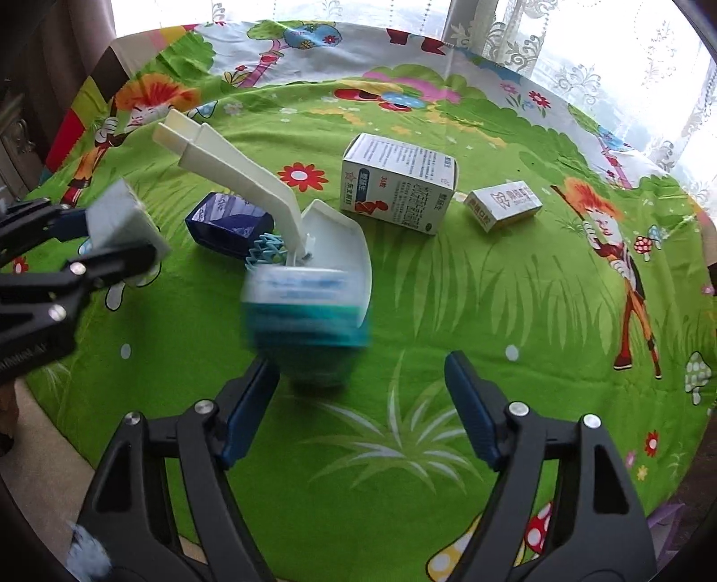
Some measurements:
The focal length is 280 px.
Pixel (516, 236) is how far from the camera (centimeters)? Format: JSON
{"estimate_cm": 18.9}

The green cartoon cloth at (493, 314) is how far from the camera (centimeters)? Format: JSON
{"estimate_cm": 15.4}

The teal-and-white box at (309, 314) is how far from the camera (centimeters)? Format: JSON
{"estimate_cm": 7.5}

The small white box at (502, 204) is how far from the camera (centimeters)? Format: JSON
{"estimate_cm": 17.9}

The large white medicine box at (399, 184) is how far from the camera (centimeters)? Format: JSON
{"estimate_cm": 15.2}

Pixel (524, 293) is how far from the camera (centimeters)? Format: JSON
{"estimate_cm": 16.4}

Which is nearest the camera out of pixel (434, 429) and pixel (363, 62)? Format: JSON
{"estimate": "pixel (434, 429)"}

